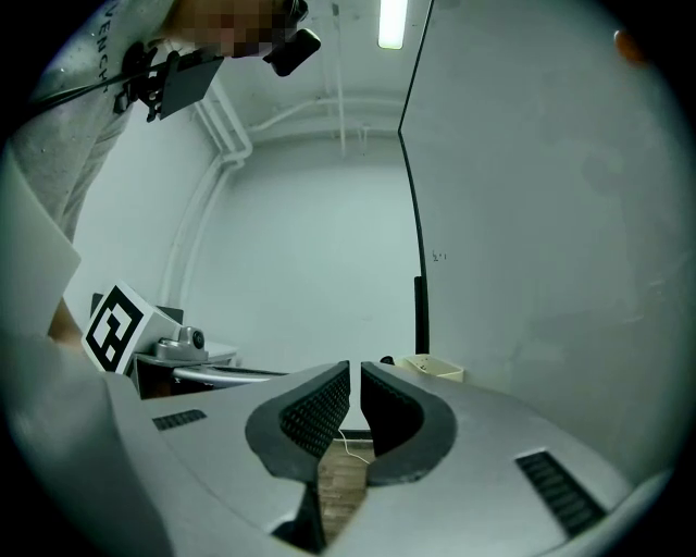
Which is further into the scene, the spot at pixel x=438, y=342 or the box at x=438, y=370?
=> The spot at pixel x=438, y=342, I'd say.
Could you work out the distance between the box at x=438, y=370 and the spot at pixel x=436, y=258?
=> Roughly 20.2 cm.
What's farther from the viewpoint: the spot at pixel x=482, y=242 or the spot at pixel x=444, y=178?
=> That would be the spot at pixel x=444, y=178.
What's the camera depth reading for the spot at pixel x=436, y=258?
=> Close to 29.7 cm.
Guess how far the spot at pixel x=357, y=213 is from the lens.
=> Around 153.5 cm.
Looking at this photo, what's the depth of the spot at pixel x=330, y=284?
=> Close to 139.6 cm.
